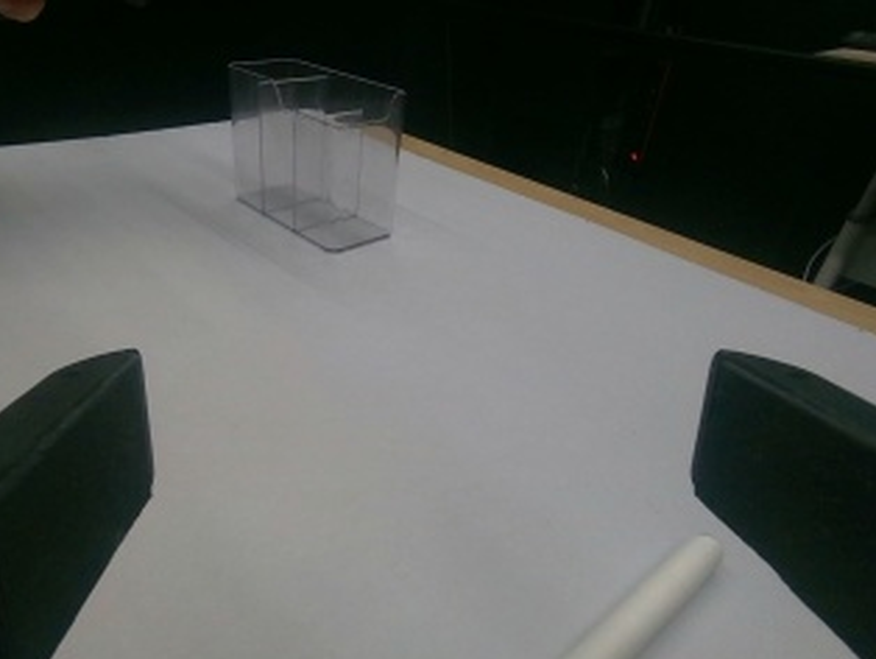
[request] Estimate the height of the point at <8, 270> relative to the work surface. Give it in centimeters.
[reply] 0.0
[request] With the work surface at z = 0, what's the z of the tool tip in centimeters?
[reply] 11.3
